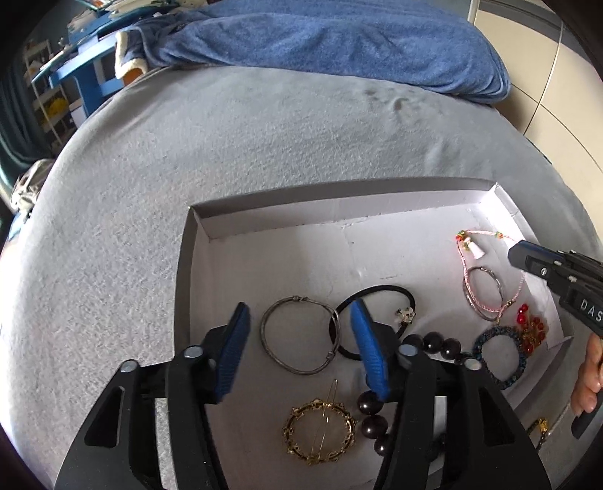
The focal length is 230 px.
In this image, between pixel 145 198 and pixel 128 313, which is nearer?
pixel 128 313

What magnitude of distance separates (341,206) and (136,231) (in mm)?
173

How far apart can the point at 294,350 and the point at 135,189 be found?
22.0cm

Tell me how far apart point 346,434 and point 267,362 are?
6.2 centimetres

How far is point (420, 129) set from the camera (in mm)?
299

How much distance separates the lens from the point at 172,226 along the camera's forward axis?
17.0cm

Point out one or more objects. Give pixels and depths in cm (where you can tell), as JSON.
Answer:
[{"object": "white tray", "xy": [263, 218], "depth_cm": 15.8}, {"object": "bed", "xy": [263, 124], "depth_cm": 26.4}, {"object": "plain ring", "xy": [484, 297]}, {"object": "blanket", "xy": [339, 41]}]

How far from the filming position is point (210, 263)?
147 millimetres

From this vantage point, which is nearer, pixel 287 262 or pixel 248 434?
pixel 248 434

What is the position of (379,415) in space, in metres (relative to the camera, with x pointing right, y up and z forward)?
(0.043, -0.091, 0.098)

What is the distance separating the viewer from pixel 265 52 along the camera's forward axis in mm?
482

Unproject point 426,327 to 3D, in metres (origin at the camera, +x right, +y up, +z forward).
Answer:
(0.083, -0.052, 0.132)

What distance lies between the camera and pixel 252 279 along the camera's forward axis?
147 millimetres

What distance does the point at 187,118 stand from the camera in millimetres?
279

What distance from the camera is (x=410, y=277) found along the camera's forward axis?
152mm

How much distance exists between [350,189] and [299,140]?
12.8cm

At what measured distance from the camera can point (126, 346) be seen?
112mm

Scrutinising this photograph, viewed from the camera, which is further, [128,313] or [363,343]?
[128,313]
